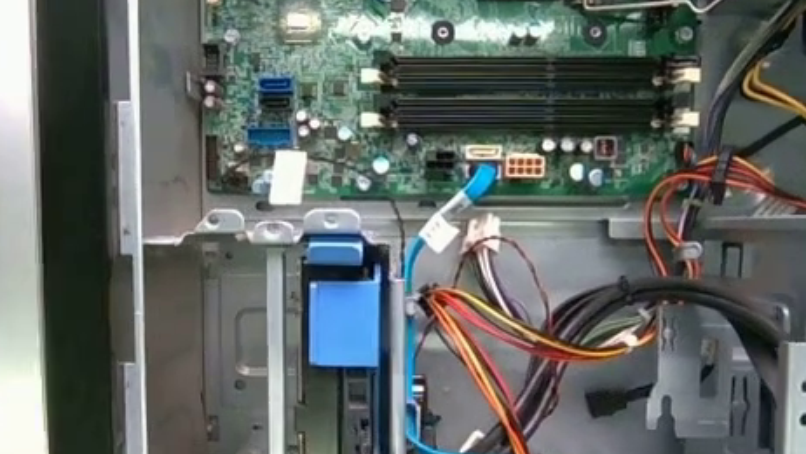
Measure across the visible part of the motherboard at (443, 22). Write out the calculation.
Actual size ≈ 24.3 cm
Opposite edges: (204, 22), (696, 22)
Apparent size = 696 - 204 = 492 px
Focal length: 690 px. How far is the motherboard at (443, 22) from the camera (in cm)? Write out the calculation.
Depth = focal length · actual size / apparent size = 690 · 24.3 / 492 = 34.1 cm
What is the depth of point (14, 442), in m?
0.38
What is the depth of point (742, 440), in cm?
35.5
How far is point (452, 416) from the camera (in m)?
0.37
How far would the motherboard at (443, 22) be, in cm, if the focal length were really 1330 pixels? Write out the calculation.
Depth = focal length · actual size / apparent size = 1330 · 24.3 / 492 = 65.7 cm
